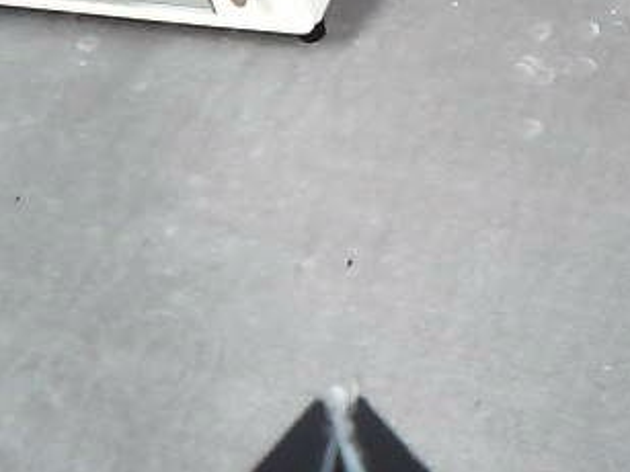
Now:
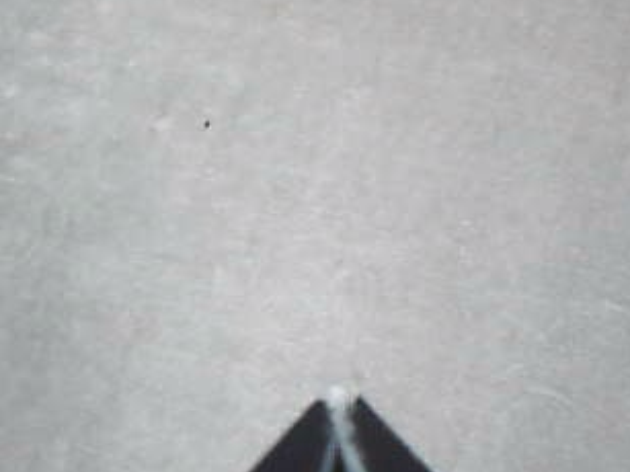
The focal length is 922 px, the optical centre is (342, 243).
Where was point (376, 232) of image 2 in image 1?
[516, 375]
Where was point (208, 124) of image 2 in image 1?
[351, 263]
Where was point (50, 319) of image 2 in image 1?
[199, 450]
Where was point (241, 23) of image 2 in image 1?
[383, 167]
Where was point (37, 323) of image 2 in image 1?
[188, 453]
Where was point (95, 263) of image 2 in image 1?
[243, 397]
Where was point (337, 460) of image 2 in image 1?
on the gripper
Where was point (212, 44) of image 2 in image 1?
[356, 186]
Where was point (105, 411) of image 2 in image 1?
out of view
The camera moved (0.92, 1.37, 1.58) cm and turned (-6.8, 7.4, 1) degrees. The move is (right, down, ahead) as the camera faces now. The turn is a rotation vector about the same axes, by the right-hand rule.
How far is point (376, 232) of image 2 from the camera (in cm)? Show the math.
Same point in image 1: (516, 375)
Lens distortion: small
Without the rotation = (516, 375) rotated by (6.8, -7.4, -1) degrees = (395, 261)
Shift in y = 261 - 232 = 29 px
Pixels from centre = 261 - 243 = 18 px
Depth = (focal length * move down - pixels from centre * move ahead) / shift = (922 * 1.37 - 18 * 1.58) / 29 = (1263.14 - 28.44) / 29 = 1234.7 / 29 = 42.6 cm
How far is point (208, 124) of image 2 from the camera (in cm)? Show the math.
Same point in image 1: (351, 263)
Lens distortion: small
Without the rotation = (351, 263) rotated by (6.8, -7.4, -1) degrees = (230, 154)
Shift in y = 154 - 124 = 30 px
Pixels from centre = 154 - 243 = -89 px
Depth = (focal length * move down - pixels from centre * move ahead) / shift = (922 * 1.37 - (-89) * 1.58) / 30 = (1263.14 - (-140.62)) / 30 = 1403.76 / 30 = 46.8 cm
